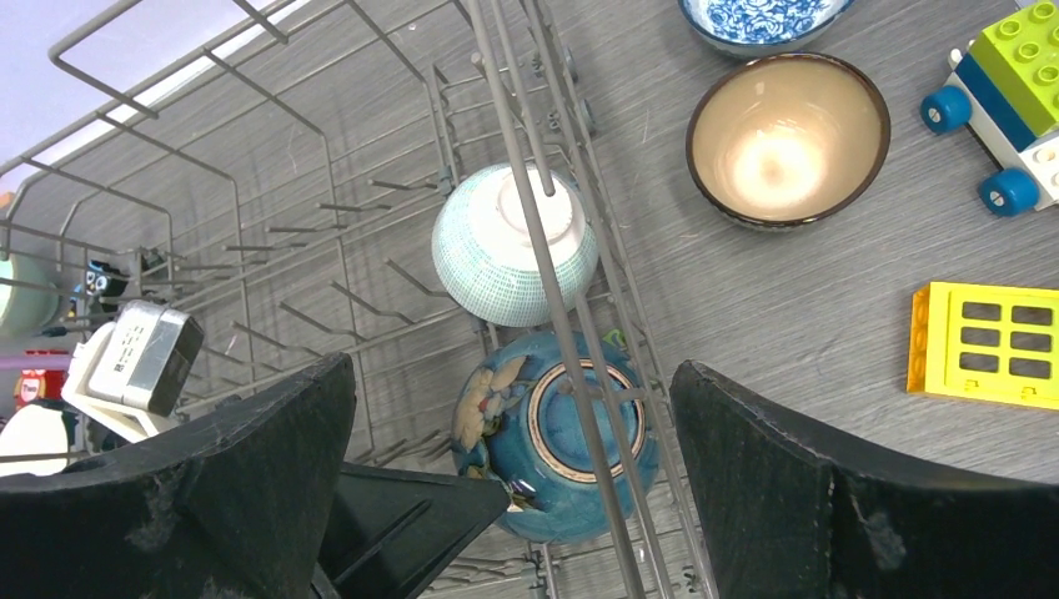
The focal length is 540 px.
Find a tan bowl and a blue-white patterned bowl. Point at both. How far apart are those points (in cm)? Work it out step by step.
Tan bowl: pixel (788, 130), depth: about 36.0 cm
Blue-white patterned bowl: pixel (752, 28), depth: about 39.1 cm
Gap across the image: about 8.6 cm
Depth gap = 39.1 - 36.0 = 3.1 cm
Total distance = sqrt(gap across the image^2 + depth gap^2) = sqrt(8.6^2 + 3.1^2) = 9.1 cm
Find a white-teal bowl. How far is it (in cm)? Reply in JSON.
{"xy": [480, 243], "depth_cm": 31.5}
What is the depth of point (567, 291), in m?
0.328
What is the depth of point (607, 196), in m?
0.413
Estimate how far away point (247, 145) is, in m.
0.564
